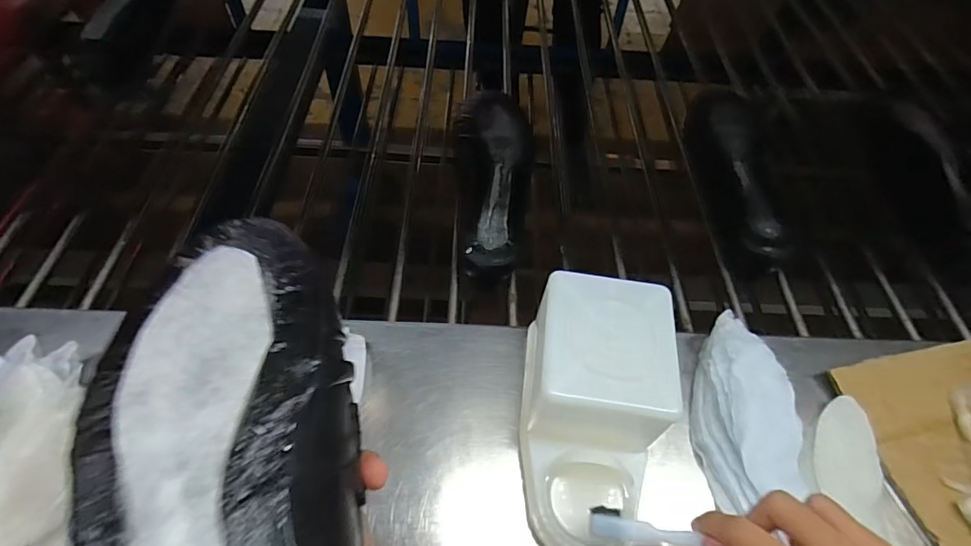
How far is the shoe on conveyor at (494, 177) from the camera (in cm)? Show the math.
Opposite edges: (494, 91), (494, 283)
Physical size across the line of sight ≈ 23.3 cm
Apparent size = 283 − 91 = 192 px
Focal length ≈ 480 px
Distance from the camera = focal length × physical size / apparent size = 480 × 23.3 / 192 = 58.2 cm
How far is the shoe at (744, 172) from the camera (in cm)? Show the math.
Opposite edges: (712, 89), (758, 276)
Physical size across the line of sight ≈ 24.3 cm
Apparent size = √((758 − 712)² + (276 − 89)²) = 193 px
Distance from the camera = focal length × physical size / apparent size = 480 × 24.3 / 193 = 60.4 cm
